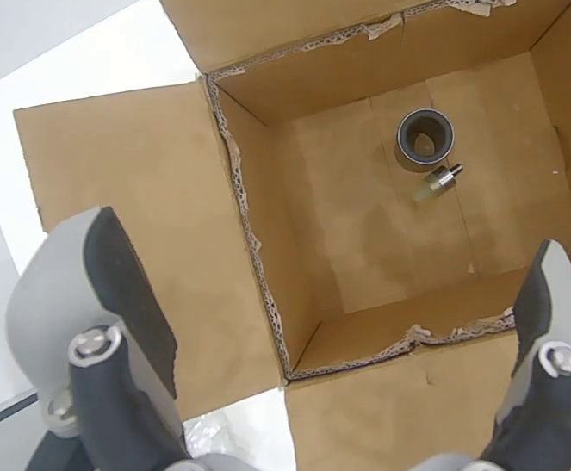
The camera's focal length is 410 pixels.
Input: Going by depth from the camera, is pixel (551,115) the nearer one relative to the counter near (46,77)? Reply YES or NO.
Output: YES
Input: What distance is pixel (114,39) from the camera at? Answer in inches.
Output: Around 19.5 in
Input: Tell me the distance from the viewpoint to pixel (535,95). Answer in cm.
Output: Around 39.0 cm
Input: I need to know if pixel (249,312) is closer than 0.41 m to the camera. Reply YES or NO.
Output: YES
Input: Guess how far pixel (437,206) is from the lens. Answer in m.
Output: Around 0.416 m
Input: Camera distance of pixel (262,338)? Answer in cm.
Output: Around 29.5 cm
